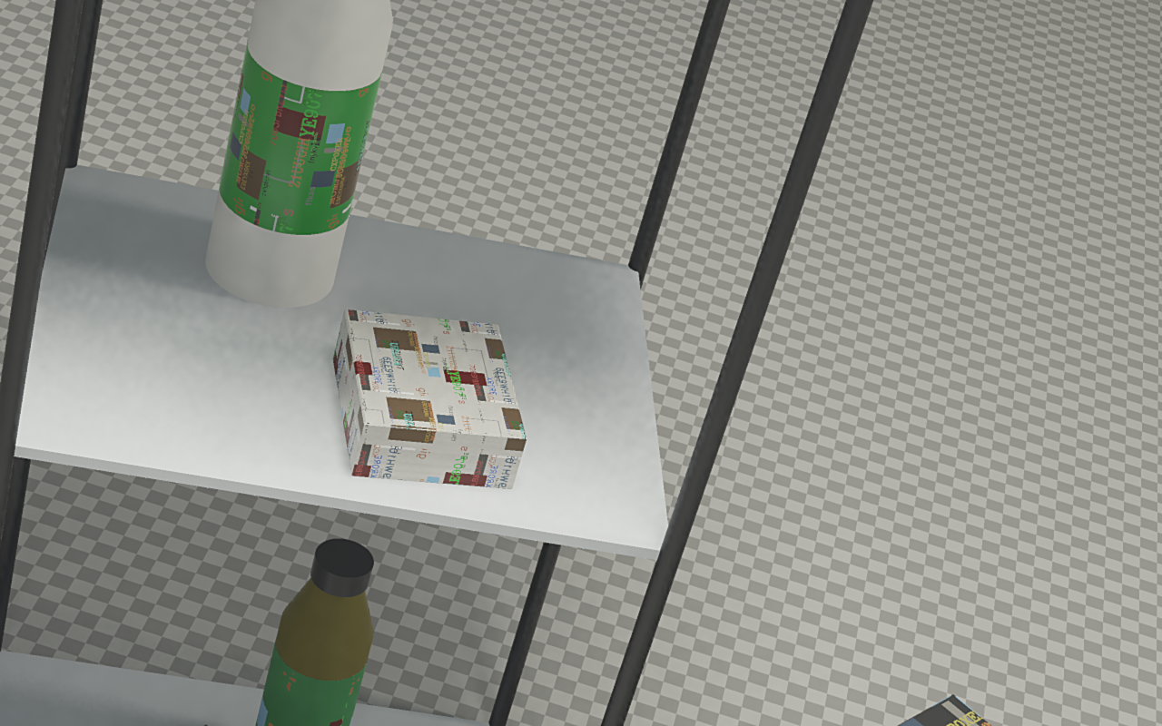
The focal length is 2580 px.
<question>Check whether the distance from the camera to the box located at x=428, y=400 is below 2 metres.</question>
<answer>yes</answer>
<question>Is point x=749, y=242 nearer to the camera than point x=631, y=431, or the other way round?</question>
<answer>point x=631, y=431</answer>
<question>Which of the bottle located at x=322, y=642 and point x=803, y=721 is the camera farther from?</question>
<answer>point x=803, y=721</answer>
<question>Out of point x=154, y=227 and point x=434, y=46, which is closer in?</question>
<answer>point x=154, y=227</answer>
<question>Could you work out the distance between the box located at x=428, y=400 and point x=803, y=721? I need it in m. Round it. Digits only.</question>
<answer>0.5</answer>
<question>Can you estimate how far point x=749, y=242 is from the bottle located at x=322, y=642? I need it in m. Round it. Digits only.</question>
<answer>0.7</answer>
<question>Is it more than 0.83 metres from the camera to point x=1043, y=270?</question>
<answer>yes</answer>
